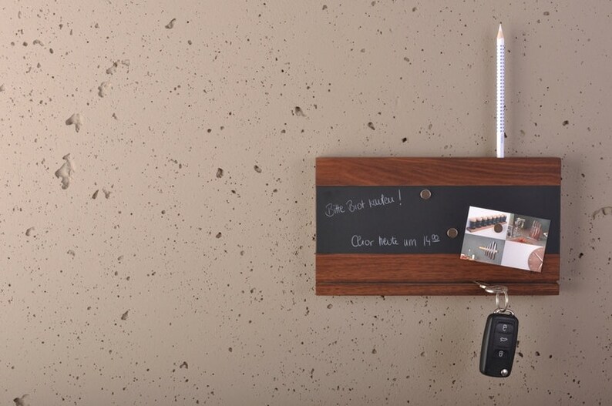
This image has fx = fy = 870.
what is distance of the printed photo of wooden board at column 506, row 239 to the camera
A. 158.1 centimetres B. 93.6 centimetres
B.
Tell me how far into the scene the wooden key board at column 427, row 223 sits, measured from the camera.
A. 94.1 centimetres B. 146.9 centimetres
A.
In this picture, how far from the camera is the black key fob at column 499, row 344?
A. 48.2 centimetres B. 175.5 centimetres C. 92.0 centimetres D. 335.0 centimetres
C.
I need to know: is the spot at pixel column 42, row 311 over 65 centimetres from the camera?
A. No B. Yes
B.
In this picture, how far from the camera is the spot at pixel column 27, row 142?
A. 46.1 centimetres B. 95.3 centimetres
B.
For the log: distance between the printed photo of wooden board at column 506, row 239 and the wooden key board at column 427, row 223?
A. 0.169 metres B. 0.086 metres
B.
